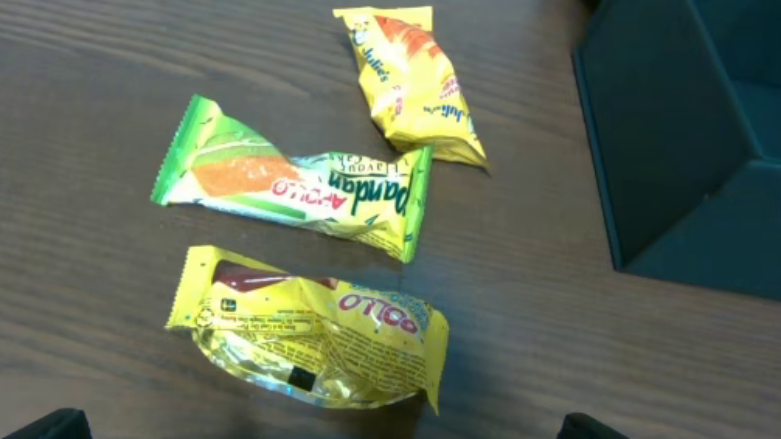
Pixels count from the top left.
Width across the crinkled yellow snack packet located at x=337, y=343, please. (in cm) 4.7 centimeters
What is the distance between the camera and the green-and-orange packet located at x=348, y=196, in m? 0.224 meters
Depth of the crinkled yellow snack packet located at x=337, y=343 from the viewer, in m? 0.184 meters
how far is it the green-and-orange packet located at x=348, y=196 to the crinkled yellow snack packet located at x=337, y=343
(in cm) 7.1 centimeters
